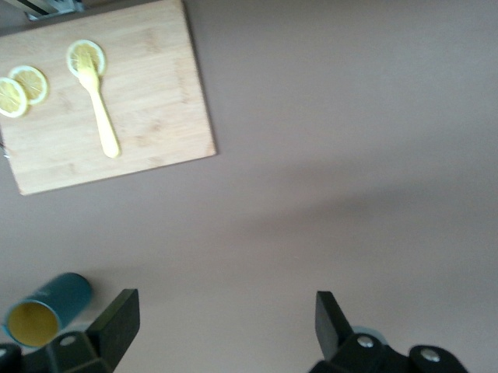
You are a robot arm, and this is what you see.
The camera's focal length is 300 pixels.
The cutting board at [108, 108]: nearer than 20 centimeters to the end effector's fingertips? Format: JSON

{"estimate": false}

